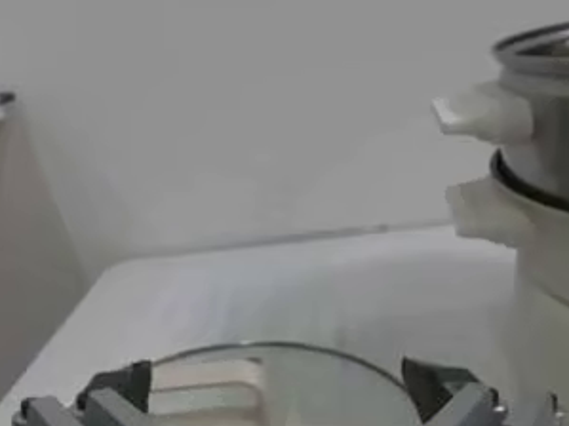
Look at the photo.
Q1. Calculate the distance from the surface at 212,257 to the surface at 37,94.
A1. roughly 27.9 cm

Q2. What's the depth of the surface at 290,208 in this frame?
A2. roughly 73.5 cm

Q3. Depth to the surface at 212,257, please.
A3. roughly 73.0 cm

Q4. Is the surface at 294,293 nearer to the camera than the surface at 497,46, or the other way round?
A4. the surface at 497,46

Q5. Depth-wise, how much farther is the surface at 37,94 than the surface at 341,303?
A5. roughly 14.0 cm

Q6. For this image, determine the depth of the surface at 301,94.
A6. roughly 69.5 cm

